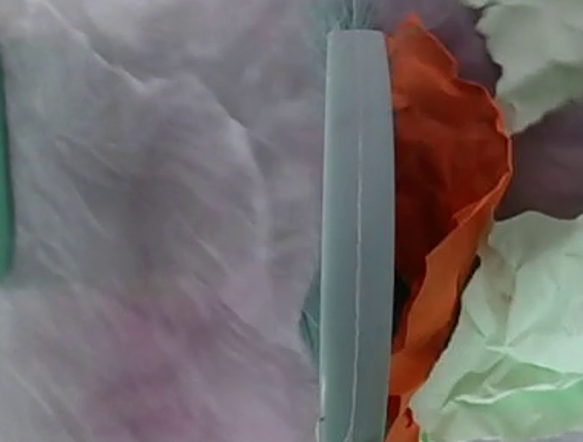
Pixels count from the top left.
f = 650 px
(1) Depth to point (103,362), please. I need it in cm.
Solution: approx. 32.5 centimetres
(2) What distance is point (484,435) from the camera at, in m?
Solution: approx. 0.162 metres
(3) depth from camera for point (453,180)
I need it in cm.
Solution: approx. 16.1 centimetres
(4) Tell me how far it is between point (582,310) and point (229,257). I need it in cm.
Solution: approx. 13.8 centimetres
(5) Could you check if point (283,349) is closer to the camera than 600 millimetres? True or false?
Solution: true
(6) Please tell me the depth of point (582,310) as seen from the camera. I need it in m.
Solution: approx. 0.144 metres
